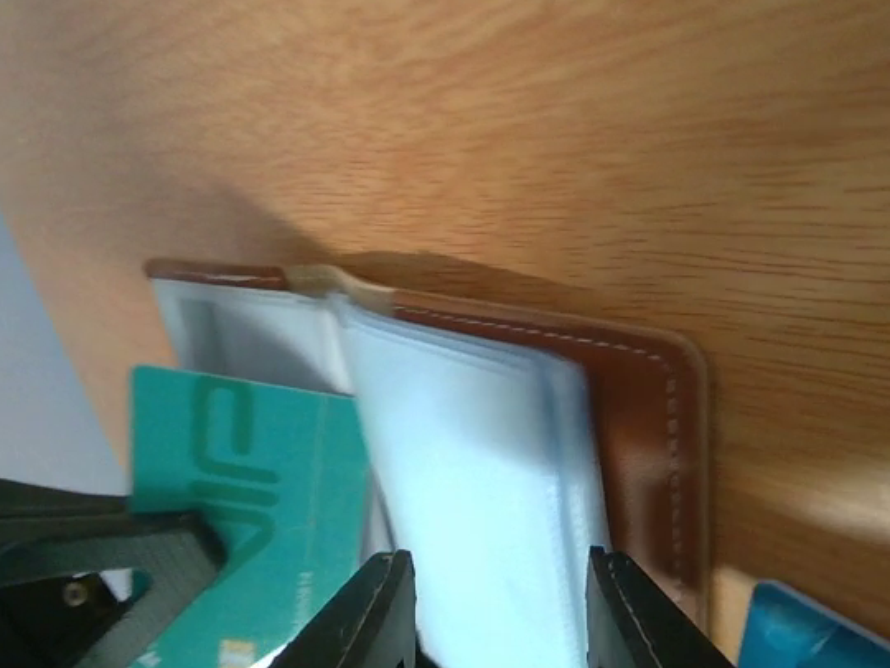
Operator: If you kept only the pixel columns with index above width / 2, would the teal credit card @ (267, 459) still be visible?
(1) no
(2) yes
Robot: 1
Operator: Suppose the teal credit card @ (267, 459) were carried across to the other side of the gripper. Would the gripper then be to the right of it, as the camera sees it?
(1) no
(2) yes
Robot: 1
